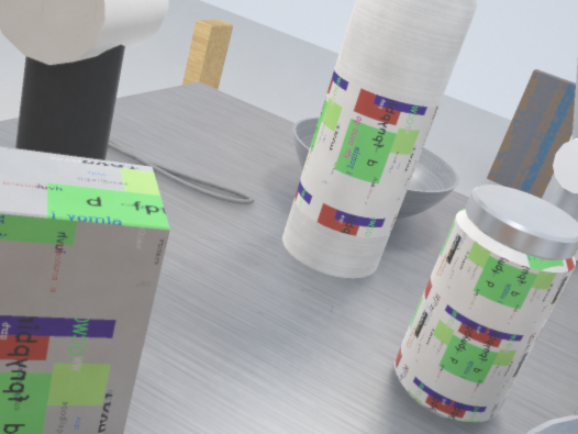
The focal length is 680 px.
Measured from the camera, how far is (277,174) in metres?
0.72

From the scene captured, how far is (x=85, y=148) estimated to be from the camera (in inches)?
17.17

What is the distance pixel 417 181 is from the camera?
0.75 metres

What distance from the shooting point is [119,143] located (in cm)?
68.2

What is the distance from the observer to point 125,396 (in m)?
0.34

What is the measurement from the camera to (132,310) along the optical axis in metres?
0.31

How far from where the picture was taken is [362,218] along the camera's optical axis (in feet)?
1.76

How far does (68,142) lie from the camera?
1.404 ft

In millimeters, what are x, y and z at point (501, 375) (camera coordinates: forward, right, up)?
(413, 131, -97)

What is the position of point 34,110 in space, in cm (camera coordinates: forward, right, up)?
(42.0, -15.7, 6.6)

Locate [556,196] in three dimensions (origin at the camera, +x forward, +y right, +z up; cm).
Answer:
(73.6, 29.4, 2.3)

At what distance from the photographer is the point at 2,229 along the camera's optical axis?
27.5cm

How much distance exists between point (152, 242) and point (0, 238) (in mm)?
61

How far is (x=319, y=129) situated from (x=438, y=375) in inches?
8.64

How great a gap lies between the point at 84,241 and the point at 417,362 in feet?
0.77
